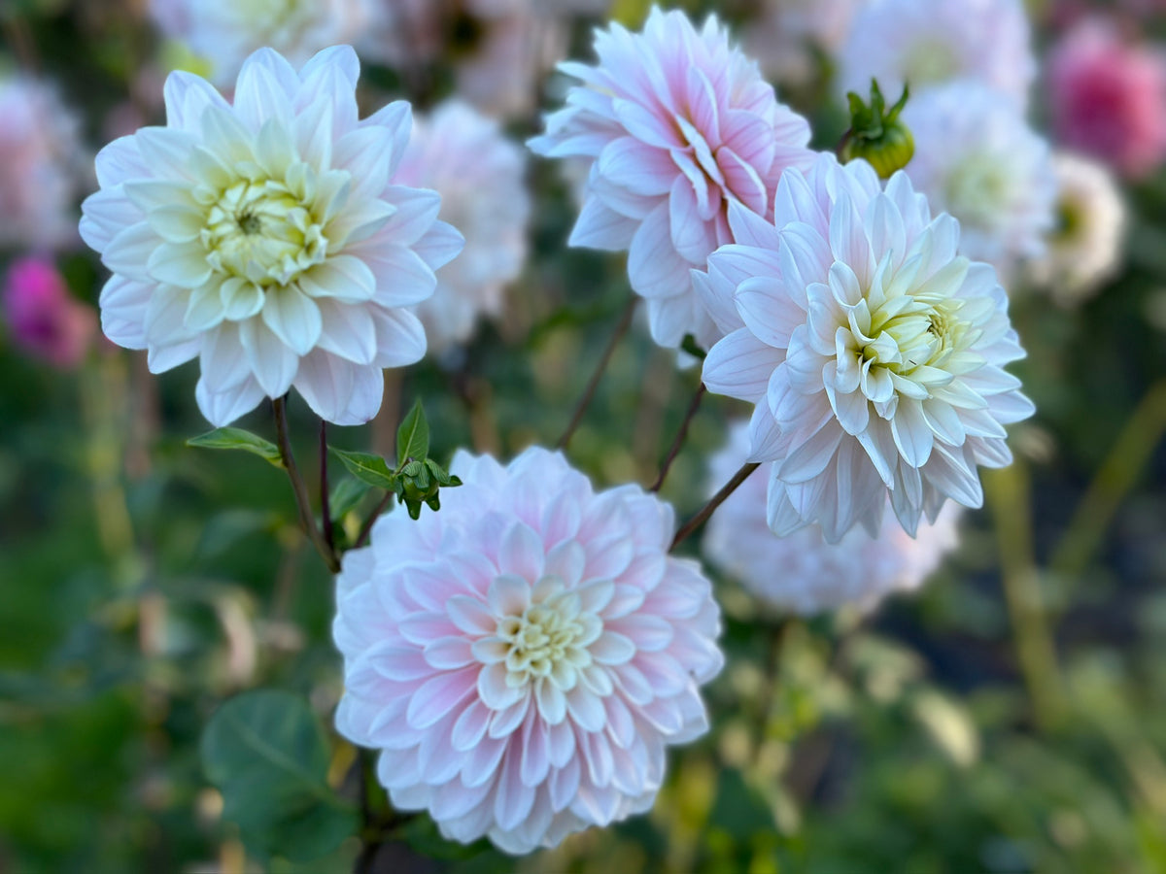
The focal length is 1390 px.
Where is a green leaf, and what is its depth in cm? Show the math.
Pixel: (275, 776)
Edge pixels: (234, 697), (317, 857)
Size in the image = √((317 − 234)² + (857 − 697)²) = 180 px
Physical size ≈ 6.0 cm
Distance from the camera = focal length × physical size ÷ size in the image = 1390 × 6.0 ÷ 180 = 46.3 cm
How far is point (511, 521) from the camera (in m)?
0.38
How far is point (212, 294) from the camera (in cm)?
34.6
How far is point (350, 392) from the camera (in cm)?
35.3
